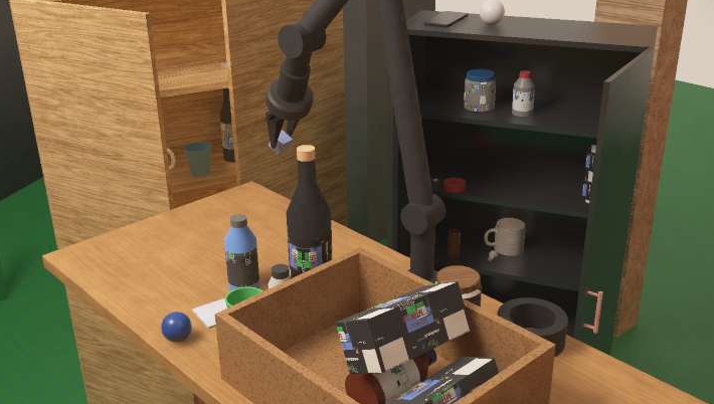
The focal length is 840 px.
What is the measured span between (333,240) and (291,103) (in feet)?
1.146

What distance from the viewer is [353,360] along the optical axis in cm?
116.7

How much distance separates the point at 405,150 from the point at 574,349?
42.7cm

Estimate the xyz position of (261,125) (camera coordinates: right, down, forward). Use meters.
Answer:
(-0.239, -0.193, 2.110)

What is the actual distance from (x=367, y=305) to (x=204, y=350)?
0.943 feet

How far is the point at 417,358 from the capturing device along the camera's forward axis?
1.242m

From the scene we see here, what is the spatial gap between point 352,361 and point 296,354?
215mm

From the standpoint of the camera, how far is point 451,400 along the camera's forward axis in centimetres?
113.4

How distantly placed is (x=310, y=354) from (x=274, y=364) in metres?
0.195

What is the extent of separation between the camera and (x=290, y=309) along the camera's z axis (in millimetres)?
1349

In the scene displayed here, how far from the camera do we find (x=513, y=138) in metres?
2.509

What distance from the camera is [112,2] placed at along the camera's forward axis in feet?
7.086

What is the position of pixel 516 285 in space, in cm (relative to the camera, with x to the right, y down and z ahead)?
(51.3, 27.1, 271.1)

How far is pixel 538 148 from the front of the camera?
8.182ft

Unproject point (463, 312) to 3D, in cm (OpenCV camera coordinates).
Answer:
(15.7, 16.3, 124.3)

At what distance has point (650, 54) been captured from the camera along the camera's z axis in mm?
2024

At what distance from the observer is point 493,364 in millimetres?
1191

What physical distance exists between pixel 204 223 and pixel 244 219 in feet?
1.081
